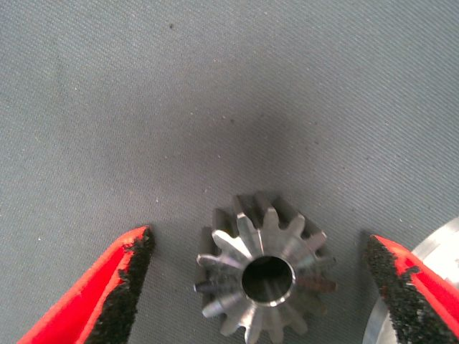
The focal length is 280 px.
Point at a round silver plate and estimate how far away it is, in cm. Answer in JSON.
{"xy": [439, 252], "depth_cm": 10.2}
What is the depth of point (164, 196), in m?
0.098
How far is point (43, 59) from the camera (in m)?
0.089
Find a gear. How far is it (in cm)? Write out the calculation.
Location: (263, 259)
Edges: (198, 268), (328, 268)
Size in the image = 328 − 198 = 130 px
Actual size ≈ 3.8 cm
Depth = focal length × actual size / size in the image = 280 × 3.8 / 130 = 8.2 cm
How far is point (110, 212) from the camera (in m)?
0.098
